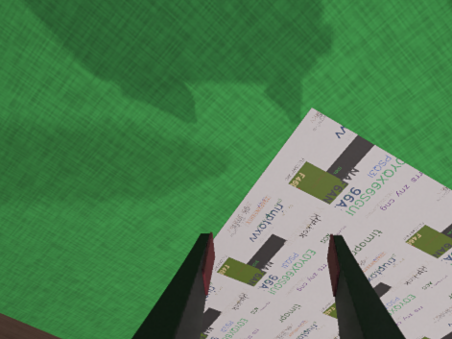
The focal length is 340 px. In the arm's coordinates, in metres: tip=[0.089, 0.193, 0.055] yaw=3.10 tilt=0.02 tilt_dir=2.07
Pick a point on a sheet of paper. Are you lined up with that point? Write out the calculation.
Sheet of paper: pixel (409, 253)
Where the gripper would land: (271, 158)
Gap right in the picture ≈ 0.088 m
Gap up in the picture ≈ -0.070 m
Picture right, in the arm's axes = (cos(yaw), sin(yaw)) = (cos(3.10), sin(3.10)) = (-0.999, 0.042)
Picture up, in the arm's axes = (-sin(yaw), cos(yaw)) = (-0.042, -0.999)
Move = gap right × picture right + gap up × picture up = 0.088 × (-0.999, 0.042) + (-0.070) × (-0.042, -0.999) = (-0.085, 0.074) m
Target = tip + move = (0.089, 0.193) + (-0.085, 0.074) = (0.004, 0.267) m
Distance to move = √((-0.085)² + 0.074²) = 0.113 m
Lined up (within 0.02 m)? 0.113 ≥ 0.02, so no
